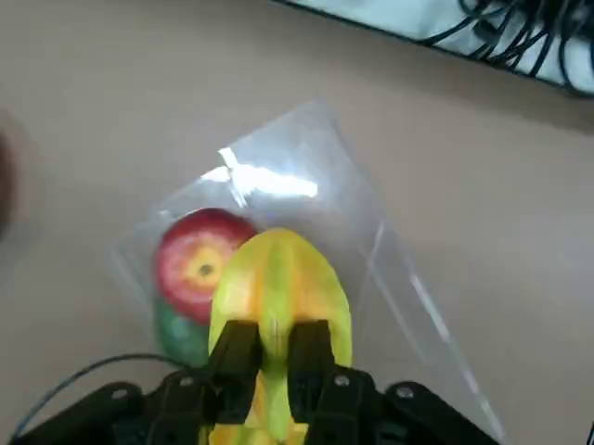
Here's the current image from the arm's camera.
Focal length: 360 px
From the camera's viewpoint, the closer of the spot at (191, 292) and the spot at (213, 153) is the spot at (191, 292).
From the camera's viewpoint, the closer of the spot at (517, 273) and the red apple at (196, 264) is the red apple at (196, 264).
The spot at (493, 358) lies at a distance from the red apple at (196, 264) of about thirty-six centimetres.
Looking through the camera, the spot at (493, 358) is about forty-one centimetres away.
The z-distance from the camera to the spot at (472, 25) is thirty-eight centimetres.
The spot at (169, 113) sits thirty-seven centimetres from the camera.
